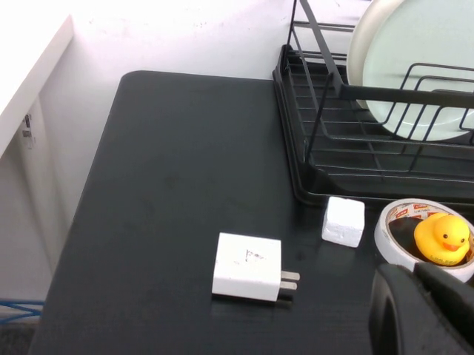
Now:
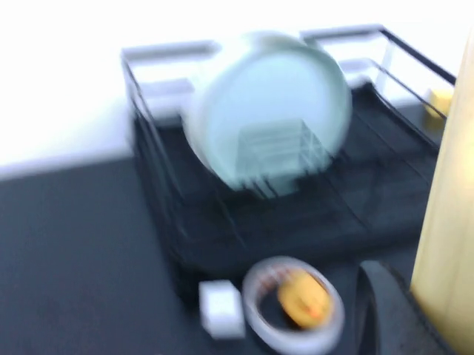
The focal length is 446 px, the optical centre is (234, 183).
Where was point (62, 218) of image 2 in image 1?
[200, 118]
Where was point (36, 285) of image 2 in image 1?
[169, 165]
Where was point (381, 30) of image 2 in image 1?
out of view
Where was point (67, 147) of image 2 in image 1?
[213, 62]
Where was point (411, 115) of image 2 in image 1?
out of view
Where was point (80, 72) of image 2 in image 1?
out of view
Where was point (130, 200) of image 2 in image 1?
[266, 117]
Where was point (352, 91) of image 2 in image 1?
out of view
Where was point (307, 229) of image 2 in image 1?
[458, 181]
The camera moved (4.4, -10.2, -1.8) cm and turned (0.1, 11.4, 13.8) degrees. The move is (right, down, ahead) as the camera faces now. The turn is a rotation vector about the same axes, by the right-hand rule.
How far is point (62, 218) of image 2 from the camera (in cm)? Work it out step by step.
In image 1: (200, 118)
Lens distortion: small
With the camera's turn undone = (200, 118) rotated by (-0.1, -11.4, -13.8) degrees = (94, 138)
Disparity in y = 138 - 218 = -80 px
Pixels from centre = 138 - 183 = -45 px
Depth = (focal length * move down - pixels from centre * move ahead) / disparity = (446 * (-10.2) - (-45) * (-1.8)) / (-80) = (-4549.2 - 81) / (-80) = -4630.2 / (-80) = 57.9 cm
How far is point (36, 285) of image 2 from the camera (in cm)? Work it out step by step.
In image 1: (169, 165)
Lens distortion: small
With the camera's turn undone = (169, 165) rotated by (-0.1, -11.4, -13.8) degrees = (73, 193)
Disparity in y = 193 - 285 = -92 px
Pixels from centre = 193 - 183 = 10 px
Depth = (focal length * move down - pixels from centre * move ahead) / disparity = (446 * (-10.2) - 10 * (-1.8)) / (-92) = (-4549.2 - (-18)) / (-92) = -4531.2 / (-92) = 49.3 cm
